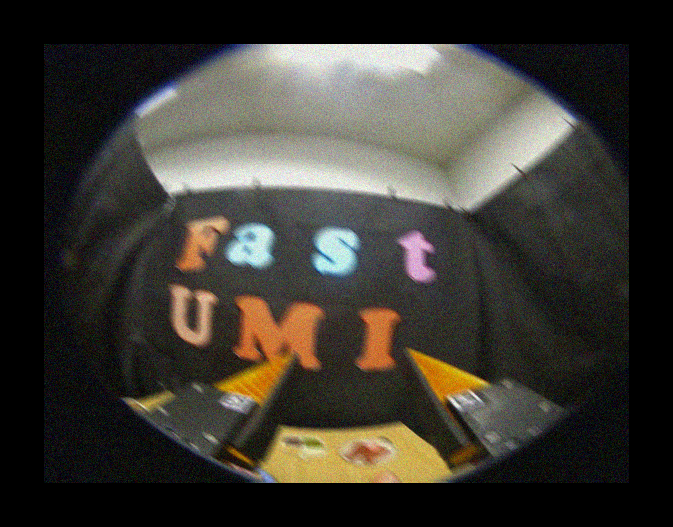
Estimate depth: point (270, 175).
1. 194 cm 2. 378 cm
1. 194 cm
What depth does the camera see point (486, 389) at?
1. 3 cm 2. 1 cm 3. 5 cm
3. 5 cm
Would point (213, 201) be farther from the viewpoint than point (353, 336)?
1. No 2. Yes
2. Yes
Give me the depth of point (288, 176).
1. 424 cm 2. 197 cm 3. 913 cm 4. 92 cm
2. 197 cm
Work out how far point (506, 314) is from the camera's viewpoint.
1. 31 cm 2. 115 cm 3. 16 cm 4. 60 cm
4. 60 cm
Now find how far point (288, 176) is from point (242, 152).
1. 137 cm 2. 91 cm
2. 91 cm
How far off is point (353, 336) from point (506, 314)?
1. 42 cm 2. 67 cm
2. 67 cm
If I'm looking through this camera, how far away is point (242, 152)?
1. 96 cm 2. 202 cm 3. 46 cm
2. 202 cm
